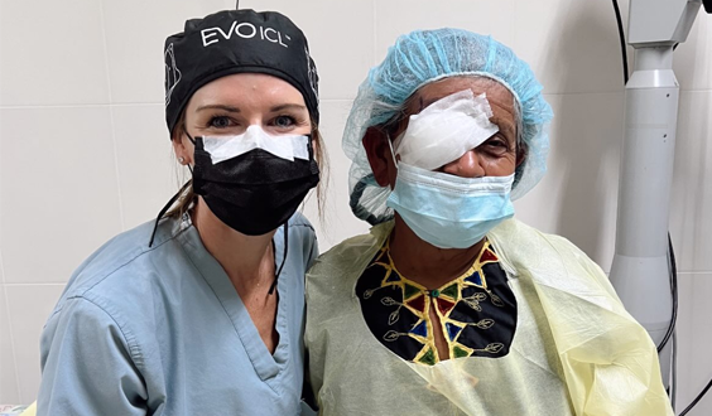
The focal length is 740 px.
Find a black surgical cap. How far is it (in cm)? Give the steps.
Location: (237, 56)
Edge pixels: (166, 62), (308, 51)
Size in pixels = √((308 - 166)² + (62 - 51)²) = 142 px
Actual size ≈ 15.3 cm
Distance from the camera = focal length × actual size / size in pixels = 740 × 15.3 / 142 = 79.7 cm
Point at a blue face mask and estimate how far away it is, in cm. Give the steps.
Location: (450, 204)
Edge pixels: (388, 198), (513, 212)
Size in pixels = √((513 - 388)² + (212 - 198)²) = 126 px
Actual size ≈ 13.8 cm
Distance from the camera = focal length × actual size / size in pixels = 740 × 13.8 / 126 = 81.0 cm
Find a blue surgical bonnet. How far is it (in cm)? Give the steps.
Location: (428, 68)
Edge pixels: (345, 136), (532, 73)
Size in pixels = √((532 - 345)² + (136 - 73)²) = 197 px
Actual size ≈ 22.8 cm
Distance from the camera = focal length × actual size / size in pixels = 740 × 22.8 / 197 = 85.6 cm
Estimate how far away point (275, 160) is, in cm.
76.9
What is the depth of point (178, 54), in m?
0.795
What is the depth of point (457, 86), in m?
0.816
